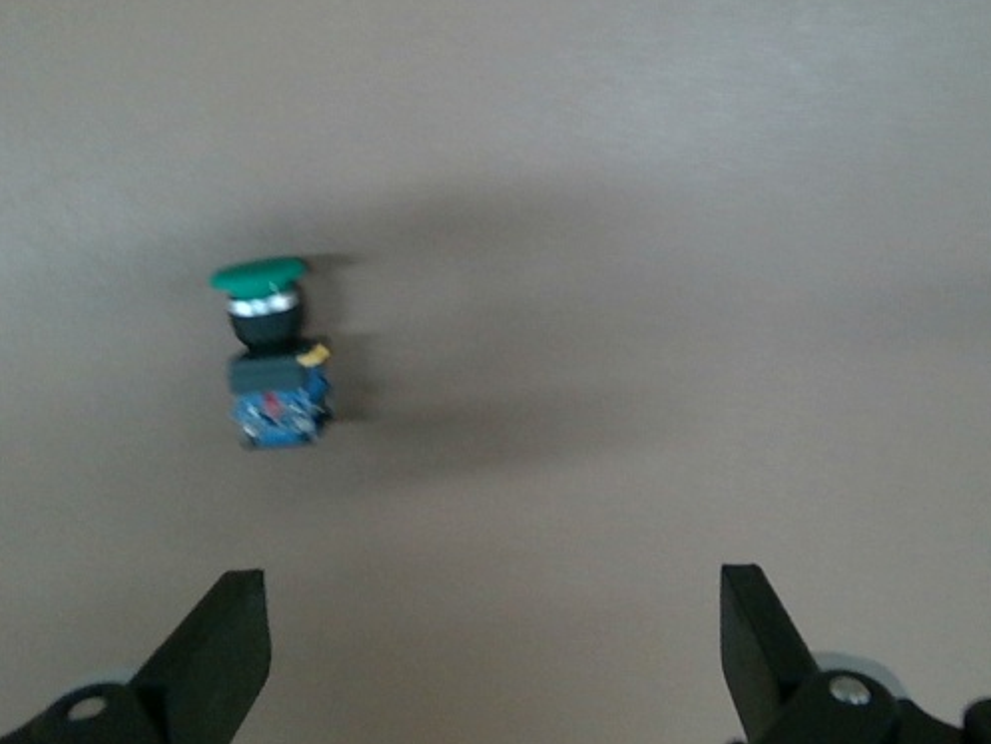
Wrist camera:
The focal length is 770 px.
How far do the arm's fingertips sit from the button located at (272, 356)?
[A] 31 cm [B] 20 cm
B
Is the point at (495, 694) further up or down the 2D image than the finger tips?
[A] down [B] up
A
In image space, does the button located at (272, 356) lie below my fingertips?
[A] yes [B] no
B
